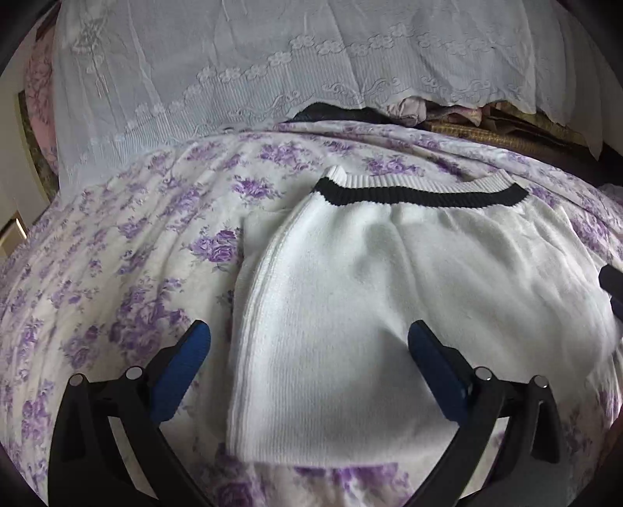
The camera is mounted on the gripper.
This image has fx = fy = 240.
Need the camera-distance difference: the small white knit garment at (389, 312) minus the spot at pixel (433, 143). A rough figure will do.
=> I'd say -15 cm.
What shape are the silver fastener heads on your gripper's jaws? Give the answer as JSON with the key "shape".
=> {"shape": "round"}
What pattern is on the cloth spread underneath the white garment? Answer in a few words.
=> Purple flowers on white
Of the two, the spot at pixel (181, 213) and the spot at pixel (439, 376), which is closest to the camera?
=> The spot at pixel (439, 376) is nearer the lens.
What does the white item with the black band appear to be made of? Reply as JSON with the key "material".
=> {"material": "knitted fabric"}
